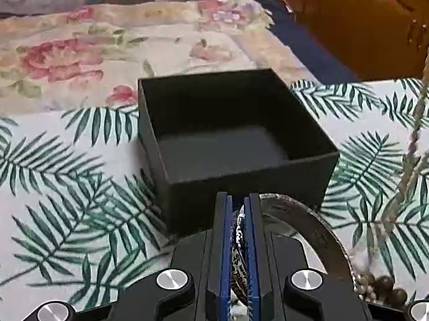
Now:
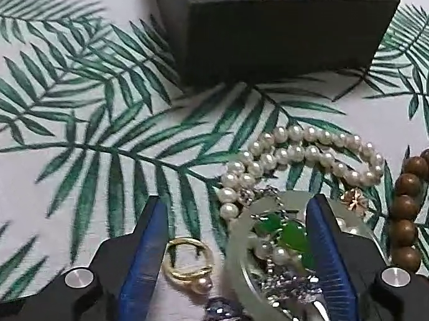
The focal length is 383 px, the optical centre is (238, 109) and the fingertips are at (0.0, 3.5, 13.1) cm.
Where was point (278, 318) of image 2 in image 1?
out of view
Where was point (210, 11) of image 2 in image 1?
[185, 187]
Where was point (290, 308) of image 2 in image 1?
out of view
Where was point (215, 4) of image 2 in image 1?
[188, 183]
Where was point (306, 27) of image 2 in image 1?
[262, 187]
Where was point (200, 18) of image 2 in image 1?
[178, 192]
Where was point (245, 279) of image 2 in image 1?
out of view
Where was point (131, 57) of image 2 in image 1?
[128, 210]
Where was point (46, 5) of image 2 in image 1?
[56, 158]
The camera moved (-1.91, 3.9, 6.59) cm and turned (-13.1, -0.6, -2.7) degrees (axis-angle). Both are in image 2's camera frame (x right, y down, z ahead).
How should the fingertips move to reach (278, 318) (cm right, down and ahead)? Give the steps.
In image 1: out of view, so can't triangulate
Depth ≈ 11.5 cm
Right of the camera ≈ 1.3 cm
Down from the camera ≈ 7.0 cm
Offset = (right, down, depth) - fingertips = (1.3, 7.0, 11.5) - (0.0, 3.5, 13.1) = (1.3, 3.5, -1.6) cm
Between the fingers? no
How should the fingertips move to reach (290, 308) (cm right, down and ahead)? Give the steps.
In image 1: out of view, so can't triangulate
Depth ≈ 12.3 cm
Right of the camera ≈ 1.8 cm
Down from the camera ≈ 7.1 cm
Offset = (right, down, depth) - fingertips = (1.8, 7.1, 12.3) - (0.0, 3.5, 13.1) = (1.8, 3.6, -0.8) cm
Between the fingers? no
